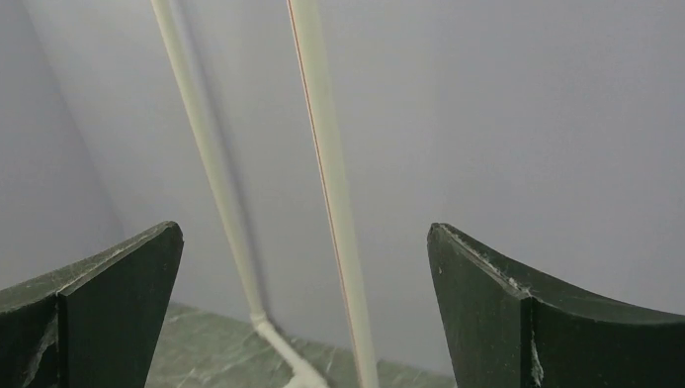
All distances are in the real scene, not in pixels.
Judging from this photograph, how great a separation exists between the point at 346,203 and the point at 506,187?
0.261m

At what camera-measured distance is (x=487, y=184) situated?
1.953ft

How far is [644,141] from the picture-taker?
49.5cm

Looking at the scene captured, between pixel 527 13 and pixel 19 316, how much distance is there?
53.3 centimetres

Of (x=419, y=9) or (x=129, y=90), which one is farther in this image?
(x=129, y=90)

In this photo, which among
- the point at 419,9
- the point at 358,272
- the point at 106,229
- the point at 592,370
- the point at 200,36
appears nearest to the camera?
the point at 592,370

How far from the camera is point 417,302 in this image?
0.745m

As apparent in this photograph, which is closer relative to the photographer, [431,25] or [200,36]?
[431,25]

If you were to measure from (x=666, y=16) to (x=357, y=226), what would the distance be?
473 mm

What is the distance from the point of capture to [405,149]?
0.618 metres

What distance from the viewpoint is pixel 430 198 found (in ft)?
2.098

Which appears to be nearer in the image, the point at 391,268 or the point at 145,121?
the point at 391,268

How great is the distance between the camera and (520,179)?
22.56 inches

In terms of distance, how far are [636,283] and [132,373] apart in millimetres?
646

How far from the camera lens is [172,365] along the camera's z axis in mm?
881

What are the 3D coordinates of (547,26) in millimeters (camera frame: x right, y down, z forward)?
(226, -186, 477)

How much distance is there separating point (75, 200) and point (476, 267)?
1.024 meters

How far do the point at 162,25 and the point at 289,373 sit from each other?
660mm

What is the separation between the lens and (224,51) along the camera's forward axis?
2.165ft

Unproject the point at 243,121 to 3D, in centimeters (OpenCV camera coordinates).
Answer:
(-16.7, -12.3, 71.2)

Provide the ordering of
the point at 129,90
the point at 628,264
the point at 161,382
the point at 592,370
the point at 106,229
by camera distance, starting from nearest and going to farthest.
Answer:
the point at 592,370, the point at 628,264, the point at 129,90, the point at 161,382, the point at 106,229

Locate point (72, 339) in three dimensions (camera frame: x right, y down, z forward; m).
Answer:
(-0.054, 0.029, 0.084)

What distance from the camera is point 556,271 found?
24.25 inches
